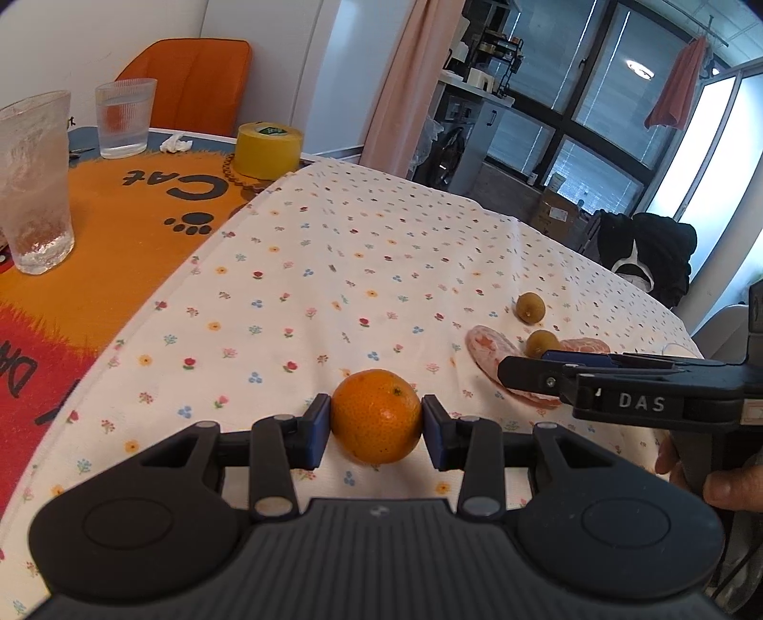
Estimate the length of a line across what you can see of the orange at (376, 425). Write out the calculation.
True size ≈ 4.1 cm
Edges: (376, 368), (376, 466)
Size in the image = 466 − 368 = 98 px
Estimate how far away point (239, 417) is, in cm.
15.8
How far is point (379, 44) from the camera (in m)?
0.79
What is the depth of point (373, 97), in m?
0.94
